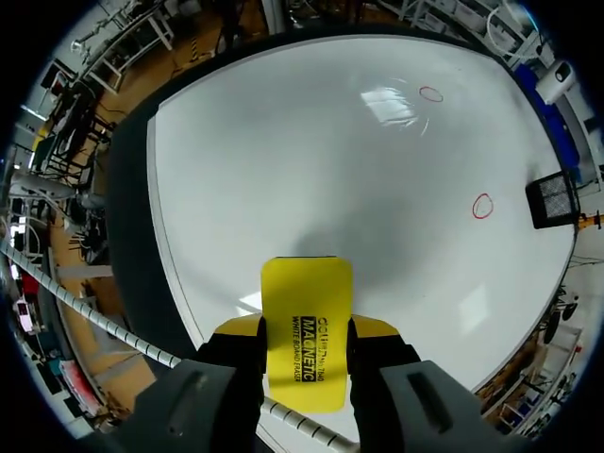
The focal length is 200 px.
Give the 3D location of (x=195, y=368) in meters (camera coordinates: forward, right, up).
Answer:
(0.049, -0.038, -0.047)

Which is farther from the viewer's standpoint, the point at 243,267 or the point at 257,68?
the point at 257,68

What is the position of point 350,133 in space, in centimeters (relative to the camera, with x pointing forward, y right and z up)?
(17.8, 4.3, 9.7)

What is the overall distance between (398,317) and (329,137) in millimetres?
185

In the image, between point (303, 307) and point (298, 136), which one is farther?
point (298, 136)

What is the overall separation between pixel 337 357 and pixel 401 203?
0.14m

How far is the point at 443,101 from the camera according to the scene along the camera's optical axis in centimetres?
17.8

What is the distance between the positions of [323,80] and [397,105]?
3.63 inches

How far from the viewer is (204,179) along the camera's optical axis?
18.1cm

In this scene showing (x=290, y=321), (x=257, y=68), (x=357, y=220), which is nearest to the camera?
(x=290, y=321)

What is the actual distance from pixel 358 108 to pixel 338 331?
0.685 ft

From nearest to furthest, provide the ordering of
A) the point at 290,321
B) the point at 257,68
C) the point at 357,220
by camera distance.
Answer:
1. the point at 290,321
2. the point at 357,220
3. the point at 257,68

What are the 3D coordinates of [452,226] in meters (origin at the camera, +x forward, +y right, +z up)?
(0.164, 0.149, 0.004)

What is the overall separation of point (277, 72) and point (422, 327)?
0.34 m

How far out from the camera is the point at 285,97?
186 mm

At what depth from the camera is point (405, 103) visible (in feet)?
0.59

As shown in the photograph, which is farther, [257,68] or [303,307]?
[257,68]

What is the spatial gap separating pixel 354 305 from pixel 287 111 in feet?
0.67

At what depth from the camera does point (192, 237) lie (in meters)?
0.18

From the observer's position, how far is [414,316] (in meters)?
0.16

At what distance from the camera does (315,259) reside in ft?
0.32

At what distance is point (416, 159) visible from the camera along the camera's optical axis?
0.17 meters

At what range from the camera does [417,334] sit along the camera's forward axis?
15.6 cm
